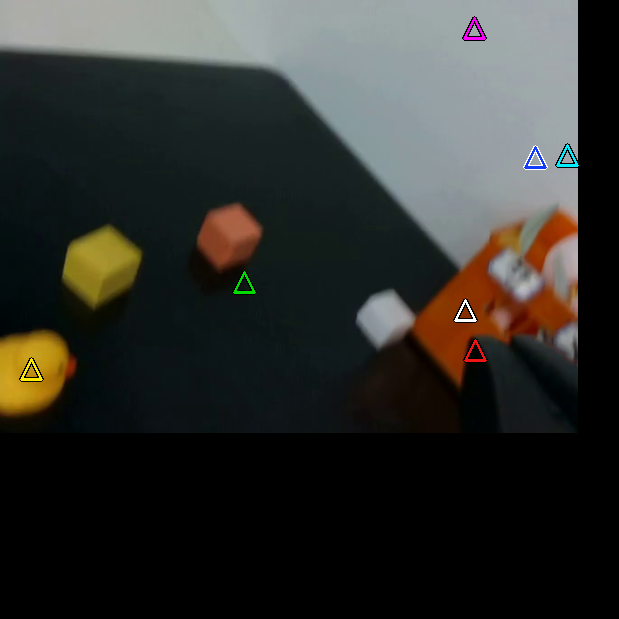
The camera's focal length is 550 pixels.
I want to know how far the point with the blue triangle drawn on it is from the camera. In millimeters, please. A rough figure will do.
Looks like 553 mm.
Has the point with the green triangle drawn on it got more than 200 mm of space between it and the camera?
yes
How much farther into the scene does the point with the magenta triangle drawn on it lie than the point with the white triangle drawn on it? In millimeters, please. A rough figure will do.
About 92 mm further away.
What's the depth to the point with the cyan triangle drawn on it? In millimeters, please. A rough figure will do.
The point with the cyan triangle drawn on it sits about 531 mm away.
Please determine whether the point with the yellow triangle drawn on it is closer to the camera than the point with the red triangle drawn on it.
no
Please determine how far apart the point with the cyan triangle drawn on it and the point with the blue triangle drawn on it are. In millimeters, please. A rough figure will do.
approx 31 mm
